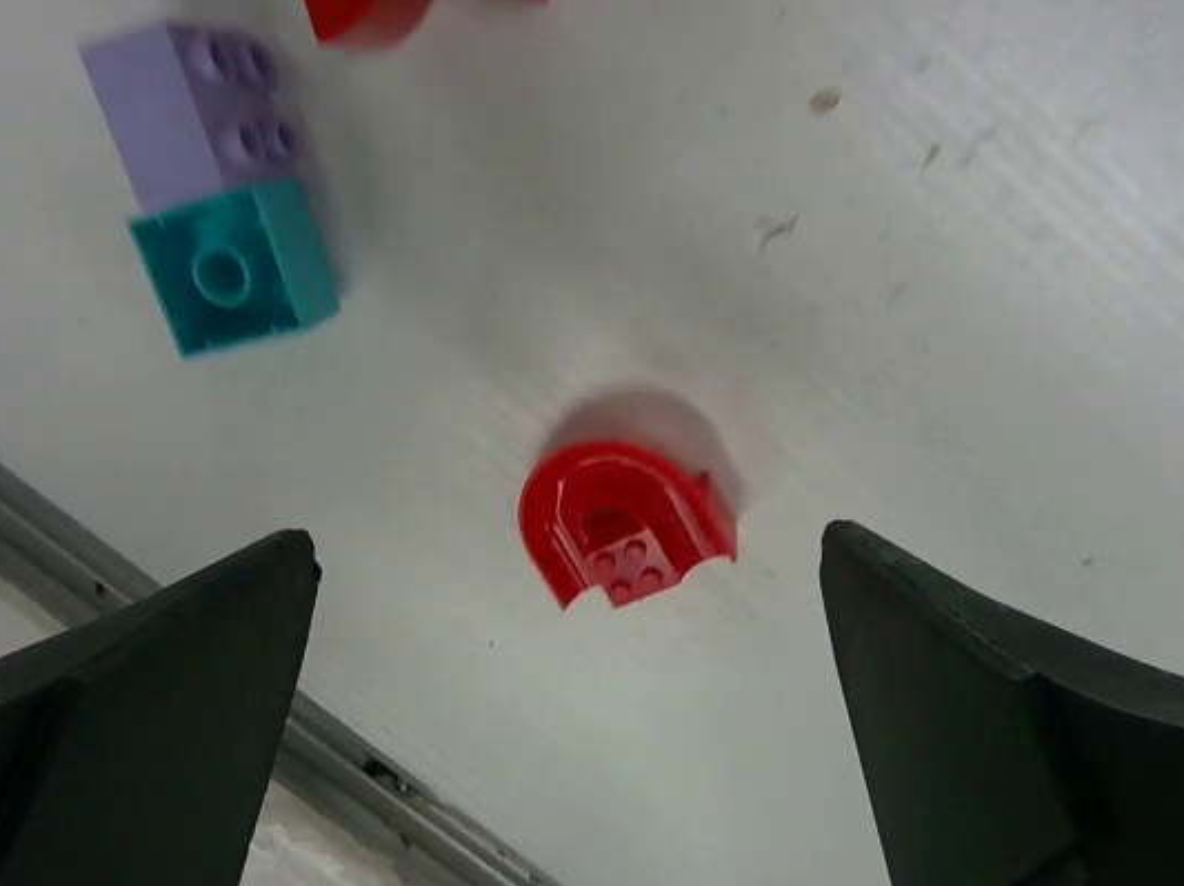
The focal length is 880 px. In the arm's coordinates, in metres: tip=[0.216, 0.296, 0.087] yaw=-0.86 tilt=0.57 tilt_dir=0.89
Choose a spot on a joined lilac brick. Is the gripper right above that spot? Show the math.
Joined lilac brick: pixel (185, 92)
Going straight down, the gripper lands at: (602, 443)
Offset right in the picture: about -0.076 m
Offset up in the picture: about 0.076 m
Picture right, in the arm's axes = (cos(yaw), sin(yaw)) = (cos(-0.86), sin(-0.86)) = (0.652, -0.758)
Picture up, in the arm's axes = (-sin(yaw), cos(yaw)) = (0.758, 0.652)
Move = offset right * picture right + offset up * picture up = -0.076 * (0.652, -0.758) + 0.076 * (0.758, 0.652) = (0.008, 0.107) m
Target = tip + move = (0.216, 0.296) + (0.008, 0.107) = (0.224, 0.403) m
Distance to move = sqrt(0.008^2 + 0.107^2) = 0.107 m
Lined up (within 0.02 m)? 0.107 >= 0.02, so no
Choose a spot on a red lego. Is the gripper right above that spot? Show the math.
Red lego: pixel (616, 518)
Going straight down, the gripper lands at: (602, 443)
Offset right in the picture: about 0.003 m
Offset up in the picture: about -0.018 m
Picture right, in the arm's axes = (cos(yaw), sin(yaw)) = (cos(-0.86), sin(-0.86)) = (0.652, -0.758)
Picture up, in the arm's axes = (-sin(yaw), cos(yaw)) = (0.758, 0.652)
Move = offset right * picture right + offset up * picture up = 0.003 * (0.652, -0.758) + (-0.018) * (0.758, 0.652) = (-0.012, -0.014) m
Target = tip + move = (0.216, 0.296) + (-0.012, -0.014) = (0.204, 0.282) m
Distance to move = sqrt((-0.012)^2 + (-0.014)^2) = 0.018 m
Lined up (within 0.02 m)? 0.018 < 0.02, so yes
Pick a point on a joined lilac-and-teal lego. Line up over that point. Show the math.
Joined lilac-and-teal lego: pixel (241, 269)
Going straight down, the gripper lands at: (602, 443)
Offset right in the picture: about -0.077 m
Offset up in the picture: about 0.041 m
Picture right, in the arm's axes = (cos(yaw), sin(yaw)) = (cos(-0.86), sin(-0.86)) = (0.652, -0.758)
Picture up, in the arm's axes = (-sin(yaw), cos(yaw)) = (0.758, 0.652)
Move = offset right * picture right + offset up * picture up = -0.077 * (0.652, -0.758) + 0.041 * (0.758, 0.652) = (-0.019, 0.085) m
Target = tip + move = (0.216, 0.296) + (-0.019, 0.085) = (0.197, 0.381) m
Distance to move = sqrt((-0.019)^2 + 0.085^2) = 0.087 m
Already lined up (within 0.02 m)? 0.087 >= 0.02, so no
